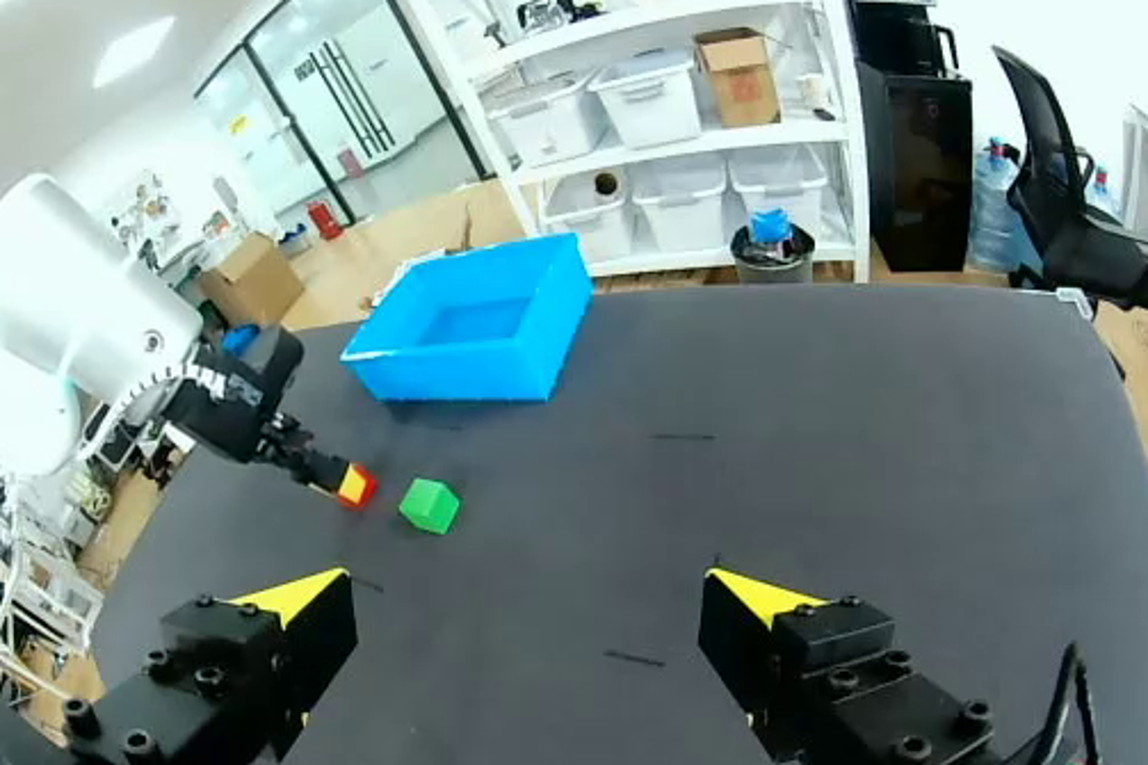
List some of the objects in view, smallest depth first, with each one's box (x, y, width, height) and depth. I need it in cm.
green cube: [399, 480, 62, 54], 35.0 cm
blue plastic bin: [340, 233, 253, 169], 52.9 cm
cardboard box: [694, 27, 87, 101], 94.2 cm
white metal shelf: [514, 119, 335, 66], 103.1 cm
white storage box: [589, 50, 112, 98], 108.4 cm
black trash can: [730, 226, 85, 57], 120.2 cm
white storage box: [728, 144, 100, 98], 123.4 cm
white storage box: [488, 73, 119, 94], 125.0 cm
white storage box: [632, 155, 96, 96], 135.6 cm
white storage box: [541, 171, 93, 94], 152.9 cm
cardboard box: [199, 233, 105, 94], 288.3 cm

